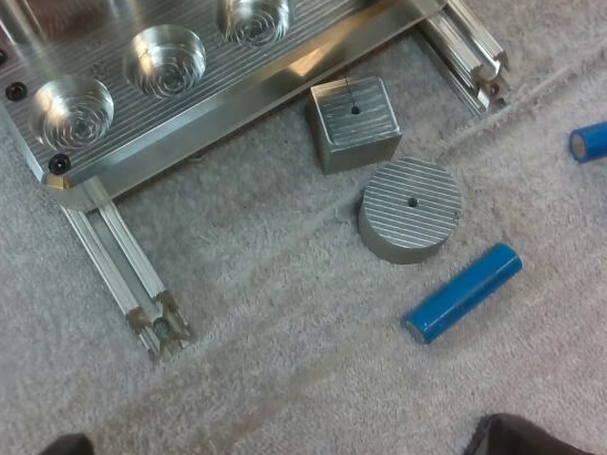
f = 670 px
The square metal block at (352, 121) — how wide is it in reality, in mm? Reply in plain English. The width across the square metal block at (352, 121) works out to 45 millimetres.
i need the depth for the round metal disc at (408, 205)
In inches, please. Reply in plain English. The round metal disc at (408, 205) is at a depth of 13.5 inches.
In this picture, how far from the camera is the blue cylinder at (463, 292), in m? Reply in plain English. In this image, the depth of the blue cylinder at (463, 292) is roughly 0.342 metres.
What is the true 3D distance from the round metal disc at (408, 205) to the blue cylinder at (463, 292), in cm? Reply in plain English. The round metal disc at (408, 205) and the blue cylinder at (463, 292) are 5.2 centimetres apart.
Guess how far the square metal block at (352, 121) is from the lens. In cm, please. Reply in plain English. The estimated depth of the square metal block at (352, 121) from the camera is 35.5 centimetres.
